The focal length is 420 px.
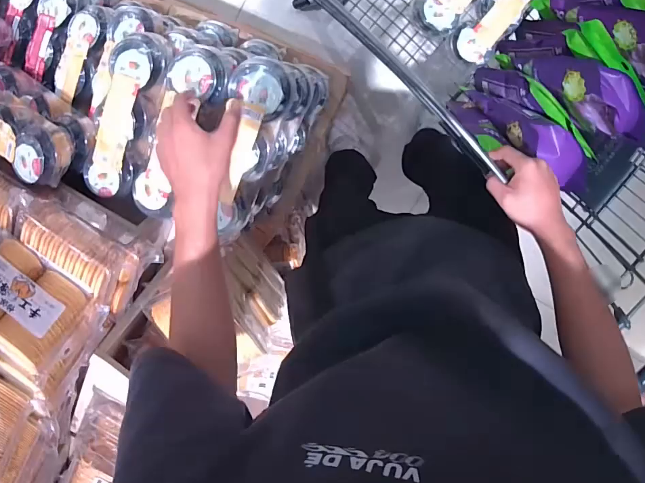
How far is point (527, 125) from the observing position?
548 mm

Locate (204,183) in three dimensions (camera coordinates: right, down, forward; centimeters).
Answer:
(-12.7, -6.2, 43.2)

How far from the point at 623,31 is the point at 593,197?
0.281m

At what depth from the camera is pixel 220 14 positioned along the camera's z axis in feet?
3.587

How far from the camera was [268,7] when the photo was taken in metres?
1.114

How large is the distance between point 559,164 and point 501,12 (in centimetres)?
31.3

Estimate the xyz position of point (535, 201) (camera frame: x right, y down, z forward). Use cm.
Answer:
(25.1, -4.3, 44.2)

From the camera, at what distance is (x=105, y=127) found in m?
0.546

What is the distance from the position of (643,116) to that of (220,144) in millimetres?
623

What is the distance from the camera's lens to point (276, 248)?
3.032 feet

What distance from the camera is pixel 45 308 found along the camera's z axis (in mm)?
418

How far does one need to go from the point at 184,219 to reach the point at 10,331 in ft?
0.827

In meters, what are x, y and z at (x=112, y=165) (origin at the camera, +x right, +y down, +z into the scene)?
(-0.320, -0.114, 0.569)

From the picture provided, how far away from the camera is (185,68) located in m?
0.504

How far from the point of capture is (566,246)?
0.414m

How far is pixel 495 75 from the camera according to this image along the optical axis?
0.672 m
